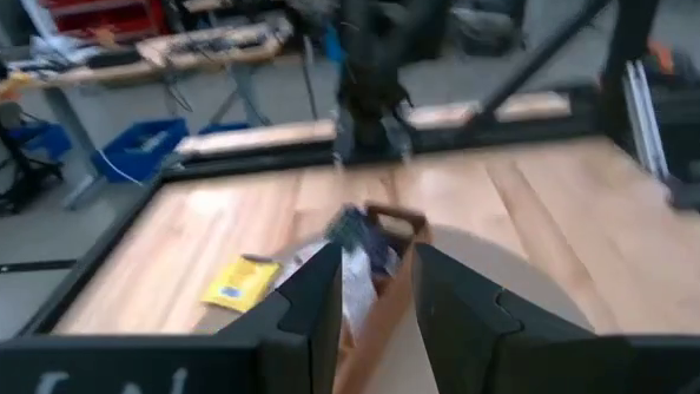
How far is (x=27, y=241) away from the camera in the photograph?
2131 mm

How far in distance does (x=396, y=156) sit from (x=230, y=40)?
1660mm

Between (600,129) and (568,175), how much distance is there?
0.129 m

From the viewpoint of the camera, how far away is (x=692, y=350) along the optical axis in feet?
0.115

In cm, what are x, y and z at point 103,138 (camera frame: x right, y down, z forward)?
(-188.6, -44.5, 285.6)

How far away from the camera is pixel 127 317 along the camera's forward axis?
1.361 feet

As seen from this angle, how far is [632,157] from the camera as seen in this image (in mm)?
536

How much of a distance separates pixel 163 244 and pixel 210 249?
0.078m

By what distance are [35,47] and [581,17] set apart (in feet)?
9.314

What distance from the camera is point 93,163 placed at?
8.333ft

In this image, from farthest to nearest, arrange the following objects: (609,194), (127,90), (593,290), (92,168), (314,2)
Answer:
(127,90), (92,168), (609,194), (593,290), (314,2)

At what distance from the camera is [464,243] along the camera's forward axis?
0.436 meters

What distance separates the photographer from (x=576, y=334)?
0.058m

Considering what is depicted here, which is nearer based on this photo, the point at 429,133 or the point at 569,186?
the point at 569,186

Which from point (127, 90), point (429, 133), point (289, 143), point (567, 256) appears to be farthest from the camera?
point (127, 90)

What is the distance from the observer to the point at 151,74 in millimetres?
1815

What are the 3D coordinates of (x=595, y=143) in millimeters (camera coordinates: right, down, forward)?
(371, -81, 578)

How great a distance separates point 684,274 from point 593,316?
0.362 ft

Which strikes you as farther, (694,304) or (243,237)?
(243,237)

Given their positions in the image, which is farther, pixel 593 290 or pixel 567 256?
pixel 567 256

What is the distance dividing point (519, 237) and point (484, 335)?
1.344 ft

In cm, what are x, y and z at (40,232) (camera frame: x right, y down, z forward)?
(-181.4, 21.1, 218.2)

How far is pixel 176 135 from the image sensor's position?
2.732 metres
